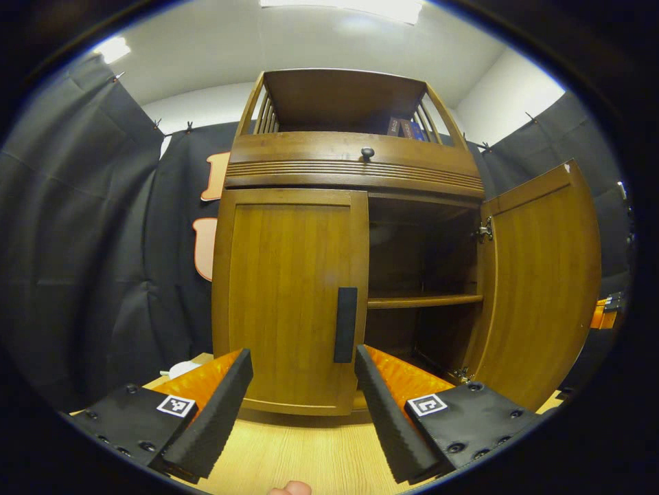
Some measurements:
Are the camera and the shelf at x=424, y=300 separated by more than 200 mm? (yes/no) yes
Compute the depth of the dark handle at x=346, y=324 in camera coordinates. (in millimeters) 326 mm
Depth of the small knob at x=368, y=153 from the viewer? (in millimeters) 379 mm
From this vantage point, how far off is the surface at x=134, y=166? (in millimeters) 661 mm
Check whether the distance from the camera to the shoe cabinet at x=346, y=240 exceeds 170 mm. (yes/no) yes
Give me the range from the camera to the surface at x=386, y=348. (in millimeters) 698 mm
